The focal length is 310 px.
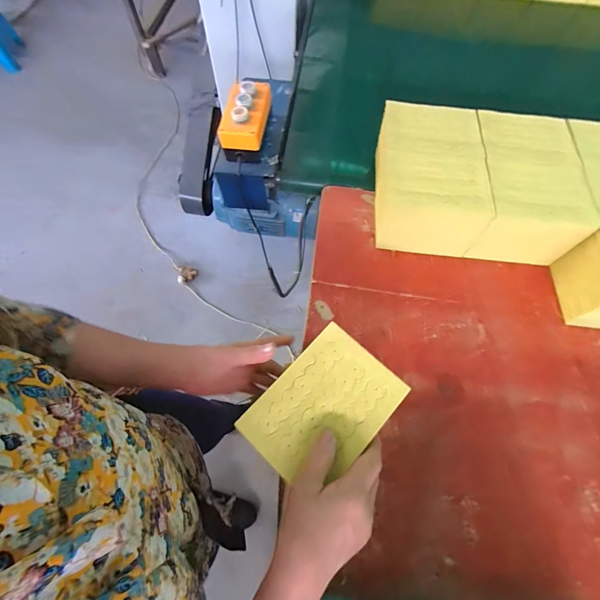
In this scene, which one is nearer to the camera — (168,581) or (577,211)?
(168,581)

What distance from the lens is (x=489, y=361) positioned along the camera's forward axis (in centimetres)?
48.2

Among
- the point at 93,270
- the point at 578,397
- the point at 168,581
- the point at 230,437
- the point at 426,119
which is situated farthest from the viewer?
the point at 93,270

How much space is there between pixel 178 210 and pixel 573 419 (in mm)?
1593

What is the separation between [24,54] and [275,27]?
1763mm

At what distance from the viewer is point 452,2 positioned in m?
1.03

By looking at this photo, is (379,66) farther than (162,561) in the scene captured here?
Yes

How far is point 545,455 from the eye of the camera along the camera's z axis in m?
0.43

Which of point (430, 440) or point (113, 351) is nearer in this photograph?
point (113, 351)

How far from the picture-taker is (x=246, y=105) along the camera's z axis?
0.56 metres

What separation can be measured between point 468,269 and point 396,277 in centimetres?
13.2

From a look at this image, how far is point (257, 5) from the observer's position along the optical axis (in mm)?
1021

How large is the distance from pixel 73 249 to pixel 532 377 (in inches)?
70.80

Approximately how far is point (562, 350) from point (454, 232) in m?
0.26

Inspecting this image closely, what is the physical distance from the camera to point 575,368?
48.2cm

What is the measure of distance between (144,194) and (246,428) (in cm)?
159.6

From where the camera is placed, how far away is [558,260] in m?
0.54

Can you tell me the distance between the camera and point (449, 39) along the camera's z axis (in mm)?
1152

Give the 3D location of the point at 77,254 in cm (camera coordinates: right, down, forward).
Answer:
(-106.3, -21.6, 147.1)

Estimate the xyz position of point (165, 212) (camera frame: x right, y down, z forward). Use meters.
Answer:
(-0.661, -0.428, 1.513)

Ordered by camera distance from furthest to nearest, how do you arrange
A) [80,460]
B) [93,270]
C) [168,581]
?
[93,270] > [168,581] > [80,460]

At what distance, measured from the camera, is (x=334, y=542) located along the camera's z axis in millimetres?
266

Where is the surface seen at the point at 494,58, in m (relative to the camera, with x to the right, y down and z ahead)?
(0.760, -0.943, 1.208)
